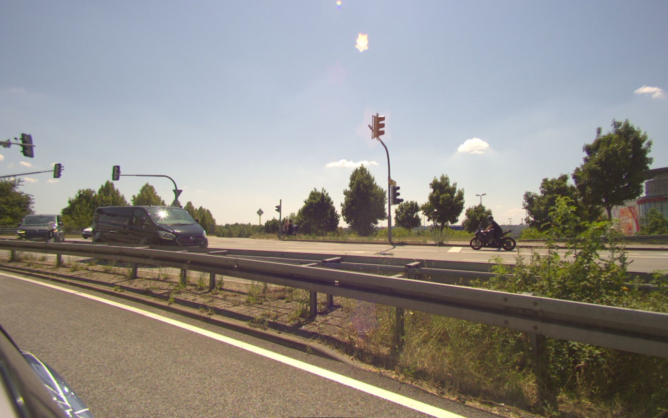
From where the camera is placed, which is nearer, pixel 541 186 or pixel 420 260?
pixel 420 260

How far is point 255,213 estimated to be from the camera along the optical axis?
1536 inches

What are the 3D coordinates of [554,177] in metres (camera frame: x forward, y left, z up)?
(31.86, -20.72, 2.67)

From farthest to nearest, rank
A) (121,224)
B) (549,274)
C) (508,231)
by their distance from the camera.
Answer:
(508,231) → (121,224) → (549,274)

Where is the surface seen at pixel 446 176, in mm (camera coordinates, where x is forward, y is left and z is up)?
(39715, -13496, 3475)

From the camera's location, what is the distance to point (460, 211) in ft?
125

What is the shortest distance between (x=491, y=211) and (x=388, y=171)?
96.2ft

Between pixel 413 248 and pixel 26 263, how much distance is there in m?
15.7

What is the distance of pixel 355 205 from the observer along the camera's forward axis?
3893 cm

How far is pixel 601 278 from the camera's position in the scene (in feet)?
25.8

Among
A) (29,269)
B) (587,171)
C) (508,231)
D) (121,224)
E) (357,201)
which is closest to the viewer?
(29,269)

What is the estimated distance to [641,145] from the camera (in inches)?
878

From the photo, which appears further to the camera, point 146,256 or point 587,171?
point 587,171

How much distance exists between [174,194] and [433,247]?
23.3 m

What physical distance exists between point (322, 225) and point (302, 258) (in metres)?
58.8

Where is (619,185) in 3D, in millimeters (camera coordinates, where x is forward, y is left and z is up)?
(23039, -19297, 1461)

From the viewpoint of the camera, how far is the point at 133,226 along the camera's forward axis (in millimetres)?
11902

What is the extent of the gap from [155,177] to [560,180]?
36786mm

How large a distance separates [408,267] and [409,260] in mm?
2136

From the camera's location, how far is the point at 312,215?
5792 centimetres

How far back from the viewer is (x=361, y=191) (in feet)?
125

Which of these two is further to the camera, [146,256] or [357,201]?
[357,201]

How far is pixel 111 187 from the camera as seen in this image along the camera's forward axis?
54.6 m
